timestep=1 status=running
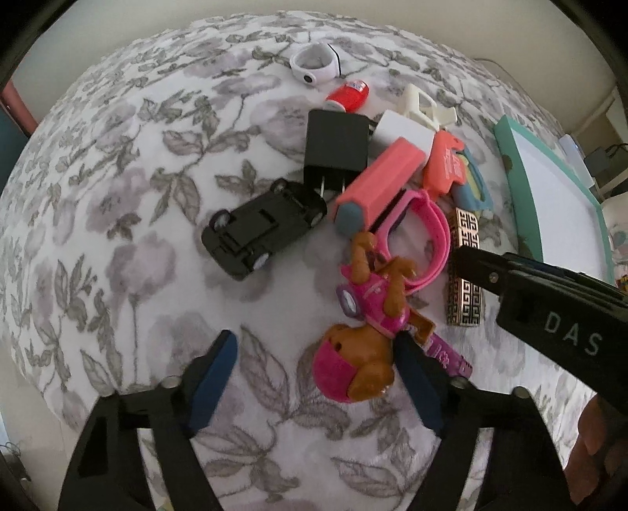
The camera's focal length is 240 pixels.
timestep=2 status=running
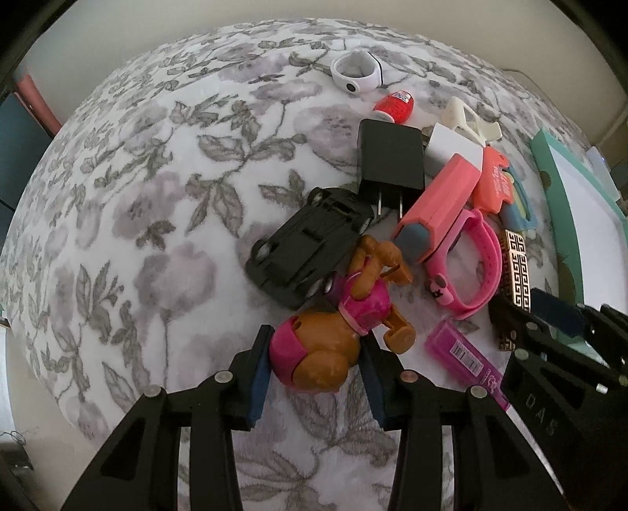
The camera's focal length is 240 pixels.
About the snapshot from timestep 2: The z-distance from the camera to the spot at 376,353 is 8.9 cm.
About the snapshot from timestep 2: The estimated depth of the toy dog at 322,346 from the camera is 9.0 cm.
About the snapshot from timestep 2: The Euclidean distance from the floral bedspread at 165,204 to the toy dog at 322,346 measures 15.1 cm.
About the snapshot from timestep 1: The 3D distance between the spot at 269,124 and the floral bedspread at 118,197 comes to 14.1 cm.
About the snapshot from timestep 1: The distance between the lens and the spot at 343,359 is 9.7 cm.
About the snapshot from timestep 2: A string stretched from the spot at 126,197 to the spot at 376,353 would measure 22.2 cm.
